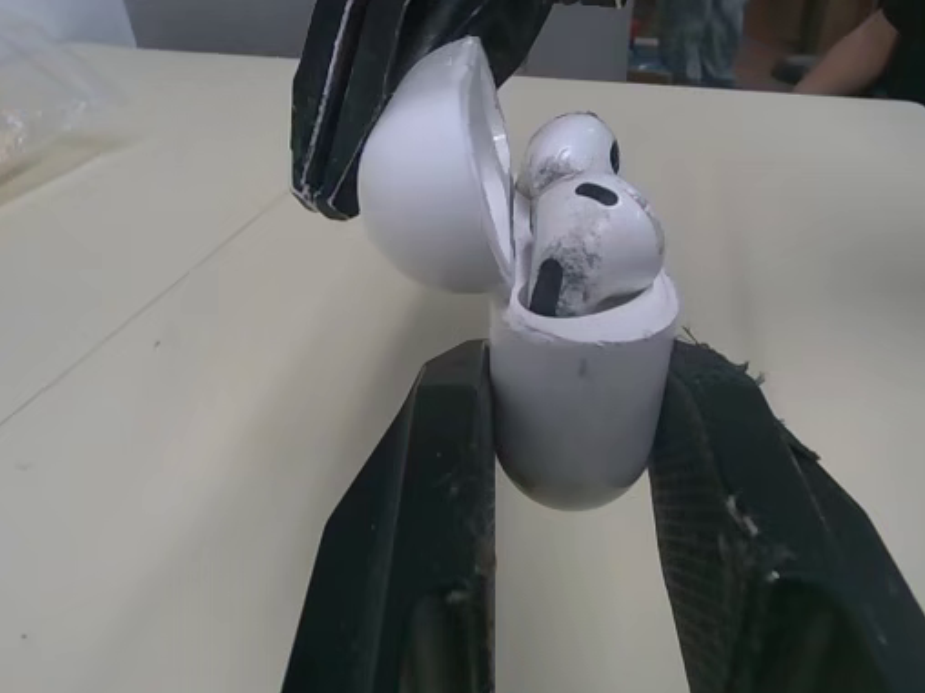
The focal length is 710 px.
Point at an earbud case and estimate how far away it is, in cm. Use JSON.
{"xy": [443, 211], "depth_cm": 7.2}
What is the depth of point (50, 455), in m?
0.235
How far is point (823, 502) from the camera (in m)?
0.064
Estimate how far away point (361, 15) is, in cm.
9.1
